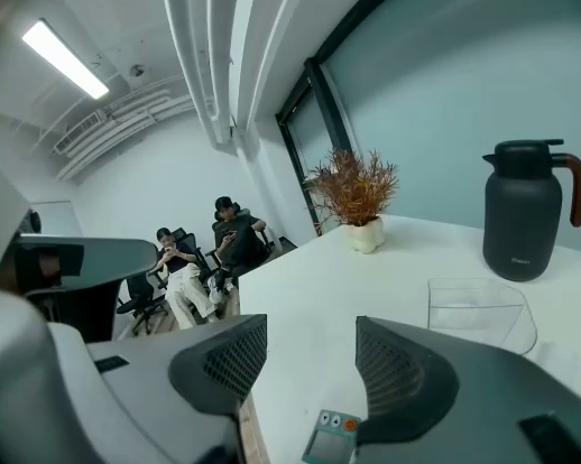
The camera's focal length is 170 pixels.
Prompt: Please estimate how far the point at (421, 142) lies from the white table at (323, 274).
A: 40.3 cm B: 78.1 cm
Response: B

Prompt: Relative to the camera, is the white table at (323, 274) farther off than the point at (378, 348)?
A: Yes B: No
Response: A

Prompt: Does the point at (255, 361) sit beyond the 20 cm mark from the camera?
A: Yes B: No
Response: B

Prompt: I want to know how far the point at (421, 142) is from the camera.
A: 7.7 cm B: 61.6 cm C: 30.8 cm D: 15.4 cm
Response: B

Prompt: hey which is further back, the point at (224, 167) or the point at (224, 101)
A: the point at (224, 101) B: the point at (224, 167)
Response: B

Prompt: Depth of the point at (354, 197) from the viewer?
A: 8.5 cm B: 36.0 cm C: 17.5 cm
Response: B

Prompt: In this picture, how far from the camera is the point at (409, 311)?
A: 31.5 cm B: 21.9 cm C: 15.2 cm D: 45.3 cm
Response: B

